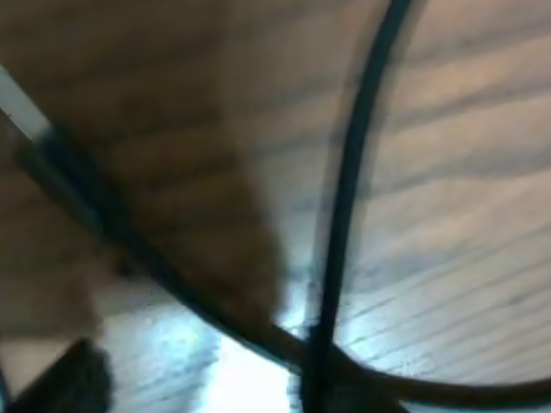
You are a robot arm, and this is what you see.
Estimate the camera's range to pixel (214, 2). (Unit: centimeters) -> The depth is 8.8 cm.
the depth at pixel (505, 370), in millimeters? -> Estimated at 132 mm.
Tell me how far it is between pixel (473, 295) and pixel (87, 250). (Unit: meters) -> 0.090 m
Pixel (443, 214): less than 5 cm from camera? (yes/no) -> no
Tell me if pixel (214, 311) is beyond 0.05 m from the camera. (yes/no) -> yes
